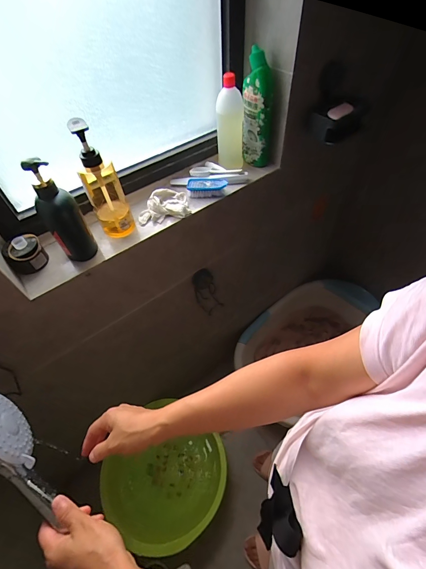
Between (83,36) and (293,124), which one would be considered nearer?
(83,36)

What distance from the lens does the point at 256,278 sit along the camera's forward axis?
1.13 metres

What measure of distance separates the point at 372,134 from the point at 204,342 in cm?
87.1

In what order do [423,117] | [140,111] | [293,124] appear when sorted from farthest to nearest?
[423,117]
[293,124]
[140,111]

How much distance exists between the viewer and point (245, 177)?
72.5 cm

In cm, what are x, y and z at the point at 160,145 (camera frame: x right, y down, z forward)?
(-12.5, -32.9, 68.8)

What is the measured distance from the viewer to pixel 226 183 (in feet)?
2.23

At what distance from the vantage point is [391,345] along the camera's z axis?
0.817 feet

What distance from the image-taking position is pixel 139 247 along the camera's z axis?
626mm

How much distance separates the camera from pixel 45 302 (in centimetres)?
56.2

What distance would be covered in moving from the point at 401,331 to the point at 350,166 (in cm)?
82.3

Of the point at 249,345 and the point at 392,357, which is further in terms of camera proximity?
the point at 249,345

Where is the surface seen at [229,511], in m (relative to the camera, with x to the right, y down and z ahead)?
(0.060, 0.850, 1.085)

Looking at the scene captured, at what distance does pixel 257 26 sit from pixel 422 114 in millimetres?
572

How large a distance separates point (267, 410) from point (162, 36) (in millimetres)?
662

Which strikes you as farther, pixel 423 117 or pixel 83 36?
pixel 423 117

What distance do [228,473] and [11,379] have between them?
0.90 m

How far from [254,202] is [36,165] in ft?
1.78

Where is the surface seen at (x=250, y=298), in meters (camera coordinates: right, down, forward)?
(0.153, 0.058, 1.184)

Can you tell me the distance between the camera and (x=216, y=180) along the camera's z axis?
0.69m

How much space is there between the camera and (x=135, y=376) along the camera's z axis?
1.00 m

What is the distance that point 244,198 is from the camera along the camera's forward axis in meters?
0.77

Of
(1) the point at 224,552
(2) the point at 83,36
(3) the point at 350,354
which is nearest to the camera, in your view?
(3) the point at 350,354
